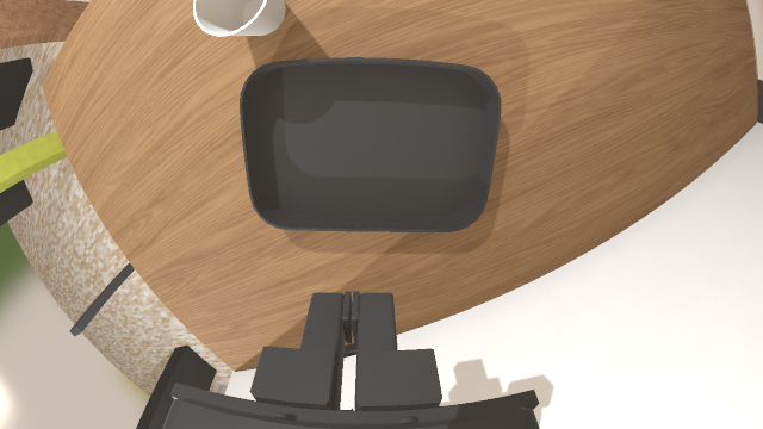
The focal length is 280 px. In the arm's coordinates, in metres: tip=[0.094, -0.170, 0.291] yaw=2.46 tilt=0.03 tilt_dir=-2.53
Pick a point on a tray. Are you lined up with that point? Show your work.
Tray: at (368, 143)
Going straight down, the gripper lands at: (365, 152)
Offset right in the image ≈ 0.005 m
Offset up in the image ≈ 0.012 m
Image right, in the arm's axes = (cos(yaw), sin(yaw)) = (cos(2.46), sin(2.46)) = (-0.777, 0.630)
Image up, in the arm's axes = (-sin(yaw), cos(yaw)) = (-0.630, -0.777)
Move = offset right × image right + offset up × image up = 0.005 × (-0.777, 0.630) + 0.012 × (-0.630, -0.777) = (-0.011, -0.006) m
New position = tip + move = (0.094, -0.170) + (-0.011, -0.006) = (0.083, -0.176) m
Length of the move = √((-0.011)² + (-0.006)²) = 0.013 m
Lined up (within 0.02 m)? 0.013 < 0.02, so yes
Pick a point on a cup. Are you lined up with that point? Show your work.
Cup: at (237, 16)
Going straight down, the gripper lands at: (365, 152)
Offset right in the image ≈ -0.154 m
Offset up in the image ≈ 0.188 m
Image right, in the arm's axes = (cos(yaw), sin(yaw)) = (cos(2.46), sin(2.46)) = (-0.777, 0.630)
Image up, in the arm's axes = (-sin(yaw), cos(yaw)) = (-0.630, -0.777)
Move = offset right × image right + offset up × image up = -0.154 × (-0.777, 0.630) + 0.188 × (-0.630, -0.777) = (0.001, -0.243) m
New position = tip + move = (0.094, -0.170) + (0.001, -0.243) = (0.095, -0.413) m
Length of the move = √(0.001² + (-0.243)²) = 0.243 m
Lined up (within 0.02 m)? 0.243 ≥ 0.02, so no
